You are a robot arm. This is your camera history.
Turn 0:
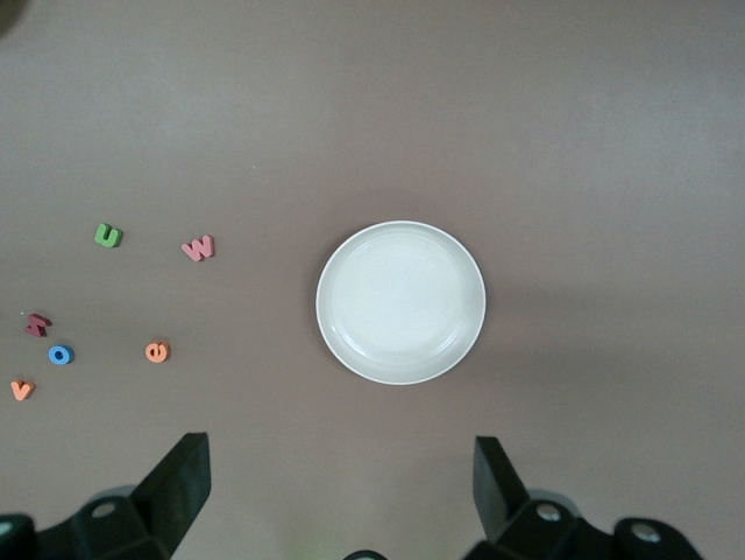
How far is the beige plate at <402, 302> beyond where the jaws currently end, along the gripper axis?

Approximately 38.5 centimeters.

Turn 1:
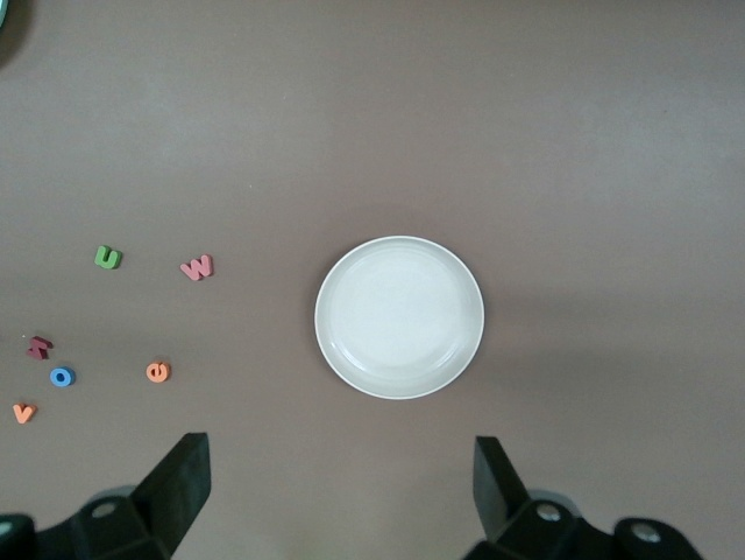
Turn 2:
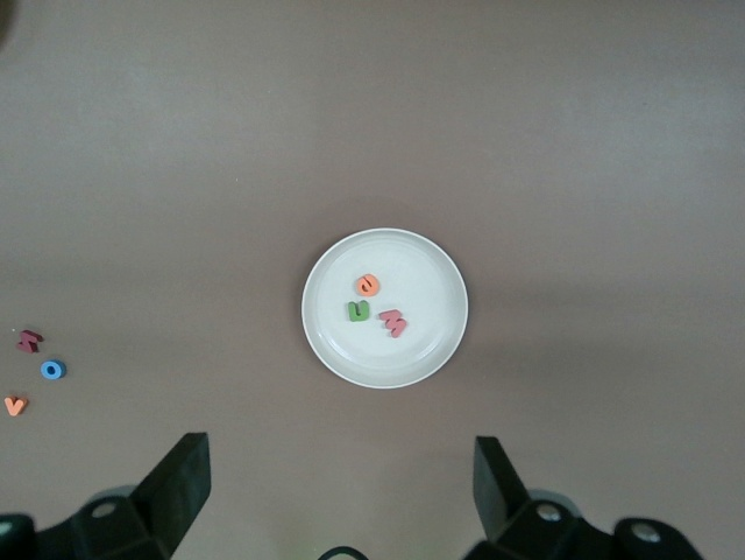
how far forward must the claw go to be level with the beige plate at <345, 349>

Roughly 39.8 centimeters ahead of the tips.

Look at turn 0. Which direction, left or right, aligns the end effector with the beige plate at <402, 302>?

From what I can see, right.

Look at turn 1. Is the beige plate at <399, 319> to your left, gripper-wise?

Nope.

